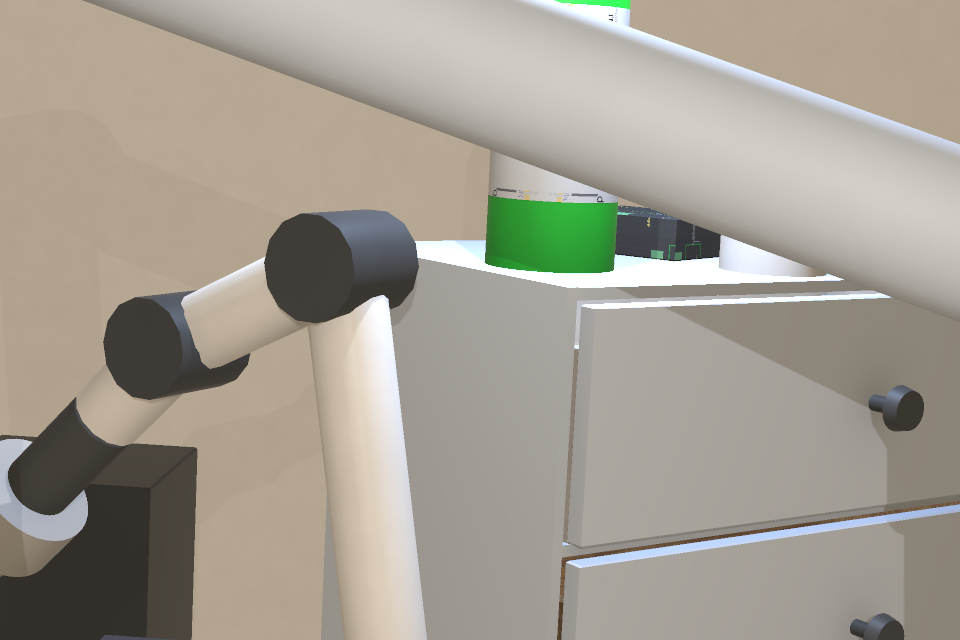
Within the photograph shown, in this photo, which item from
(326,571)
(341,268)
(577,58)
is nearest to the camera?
(577,58)

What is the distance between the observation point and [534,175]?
3.192ft

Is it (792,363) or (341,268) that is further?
(792,363)

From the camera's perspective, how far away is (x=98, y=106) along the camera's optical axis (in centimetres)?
377.6

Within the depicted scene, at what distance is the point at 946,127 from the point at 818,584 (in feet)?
10.707

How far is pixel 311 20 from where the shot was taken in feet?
2.084

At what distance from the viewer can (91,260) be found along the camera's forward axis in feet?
12.530

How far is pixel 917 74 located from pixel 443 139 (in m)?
1.137

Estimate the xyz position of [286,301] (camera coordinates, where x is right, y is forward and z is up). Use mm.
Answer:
(-100, 892, 10)

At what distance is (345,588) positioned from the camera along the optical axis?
903mm

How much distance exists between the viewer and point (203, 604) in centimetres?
396.8

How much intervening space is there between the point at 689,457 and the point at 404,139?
2.995 metres

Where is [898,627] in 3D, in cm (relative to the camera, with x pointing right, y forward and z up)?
(25.0, 103.3, -18.4)

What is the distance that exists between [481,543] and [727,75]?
1.376ft

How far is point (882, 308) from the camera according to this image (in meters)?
1.028

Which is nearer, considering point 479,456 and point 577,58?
point 577,58

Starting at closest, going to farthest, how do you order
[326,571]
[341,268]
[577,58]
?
1. [577,58]
2. [341,268]
3. [326,571]

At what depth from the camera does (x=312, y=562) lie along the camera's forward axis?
13.113 ft

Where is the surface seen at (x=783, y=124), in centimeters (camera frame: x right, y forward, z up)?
(10.8, 61.6, 7.0)

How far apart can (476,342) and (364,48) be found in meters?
0.359

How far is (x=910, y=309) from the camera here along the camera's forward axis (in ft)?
3.419
